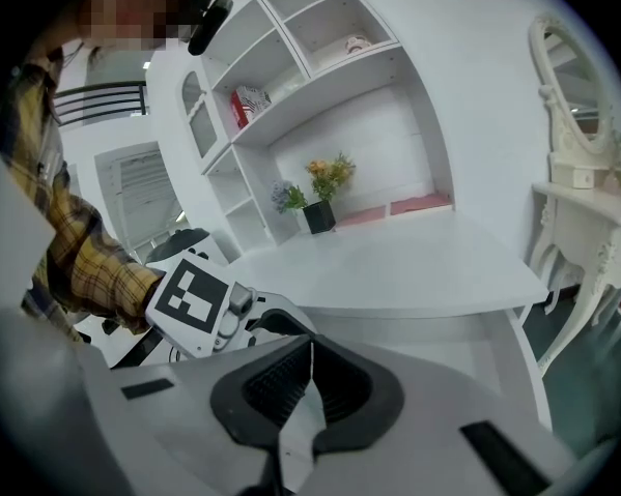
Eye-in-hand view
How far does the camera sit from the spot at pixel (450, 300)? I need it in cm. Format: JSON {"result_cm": 14.1}
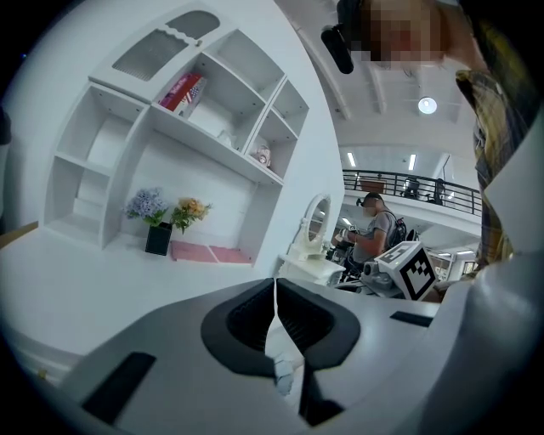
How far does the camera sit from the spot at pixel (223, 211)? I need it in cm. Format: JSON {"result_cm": 75.0}
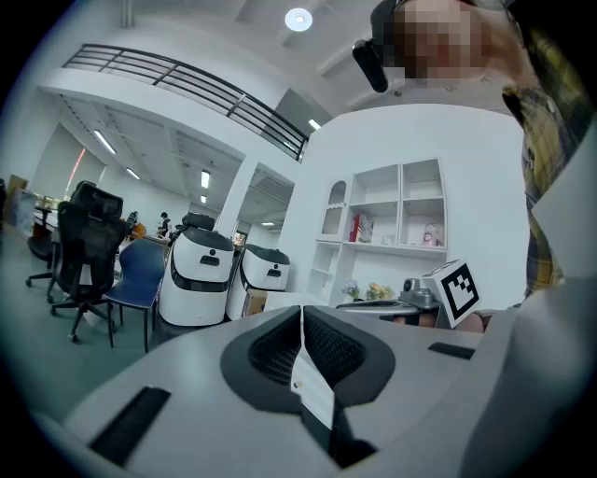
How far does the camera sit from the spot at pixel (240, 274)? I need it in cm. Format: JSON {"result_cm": 137.7}
